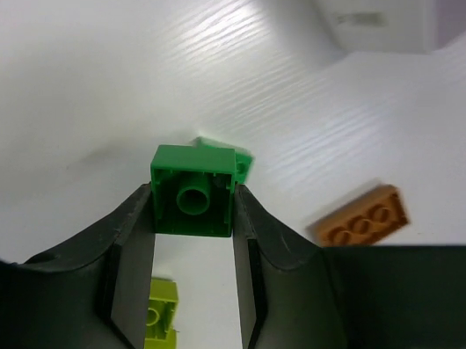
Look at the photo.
line length the orange-brown brick at (375,214) to the green brick at (193,178): 6 in
depth at the green brick at (193,178): 5 in
the orange-brown brick at (375,214) z-depth: 9 in
